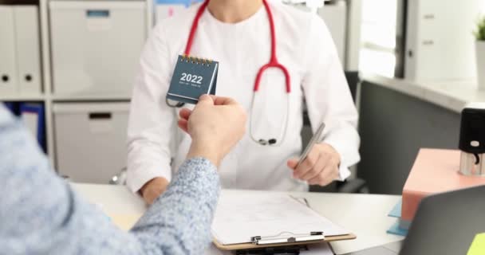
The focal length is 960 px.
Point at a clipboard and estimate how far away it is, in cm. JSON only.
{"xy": [281, 243], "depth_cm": 149.6}
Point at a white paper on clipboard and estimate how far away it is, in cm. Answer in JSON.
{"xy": [266, 217], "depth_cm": 163.1}
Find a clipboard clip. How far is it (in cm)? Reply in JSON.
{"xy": [288, 238], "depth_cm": 150.3}
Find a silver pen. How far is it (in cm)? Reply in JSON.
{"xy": [311, 143], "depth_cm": 169.8}
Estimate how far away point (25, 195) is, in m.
0.988
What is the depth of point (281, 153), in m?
2.036
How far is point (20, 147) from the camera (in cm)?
99.4
